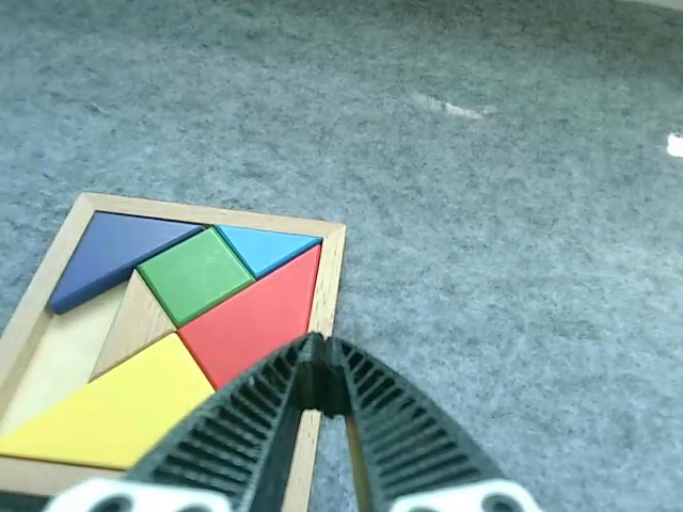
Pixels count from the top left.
lens-to-surface at [625, 217] distance: 241 millimetres
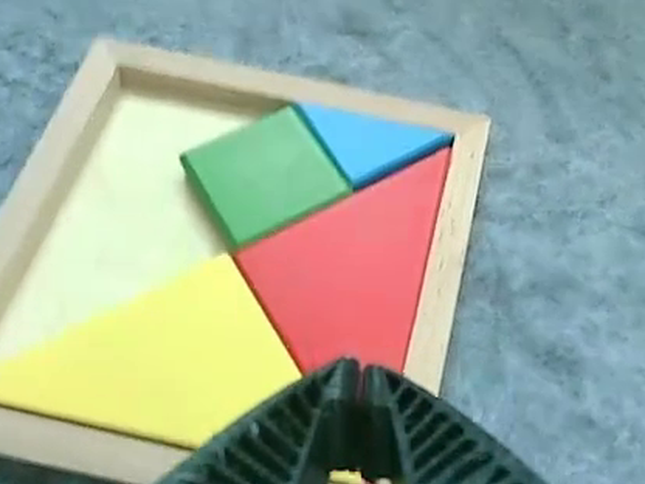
lens-to-surface at [230, 394] distance: 164 millimetres
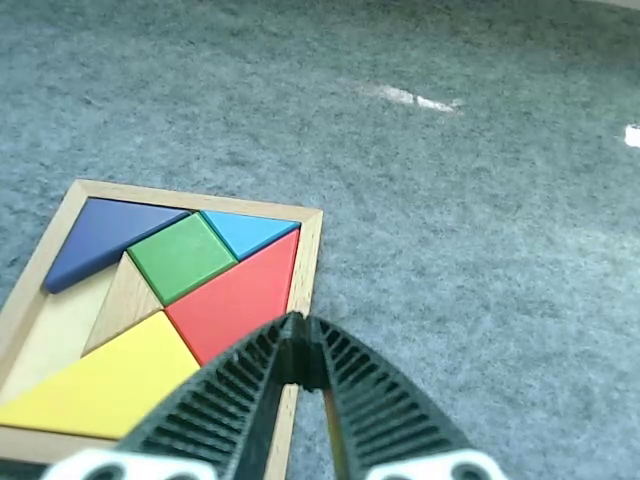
lens-to-surface at [62, 118] distance: 251 millimetres
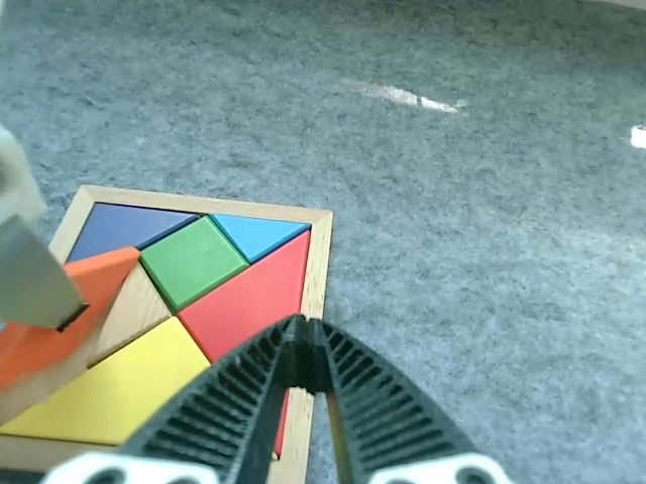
lens-to-surface at [547, 155] distance: 260 millimetres
